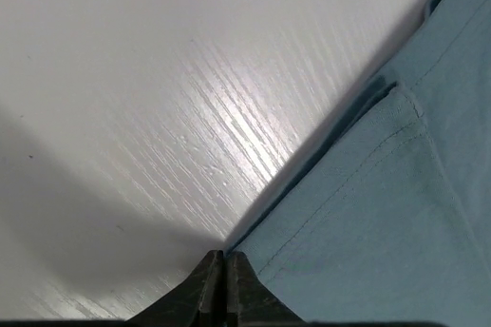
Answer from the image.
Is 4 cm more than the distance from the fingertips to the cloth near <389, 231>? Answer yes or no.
No.
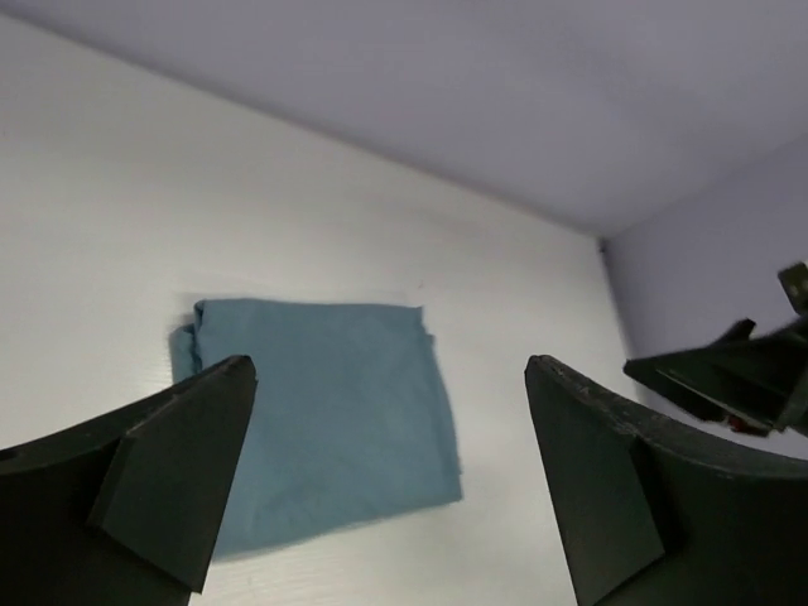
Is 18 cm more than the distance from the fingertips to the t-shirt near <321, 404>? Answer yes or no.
No.
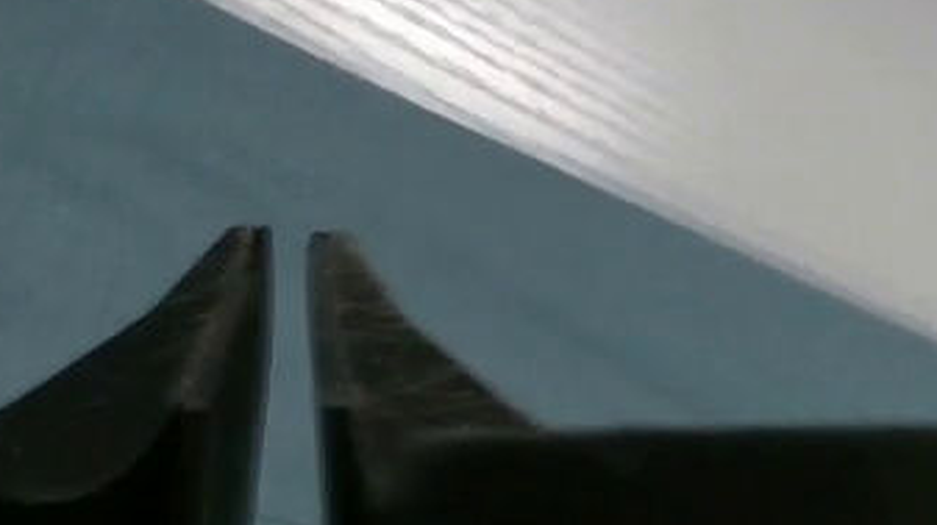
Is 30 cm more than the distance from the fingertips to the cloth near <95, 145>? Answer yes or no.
Yes.
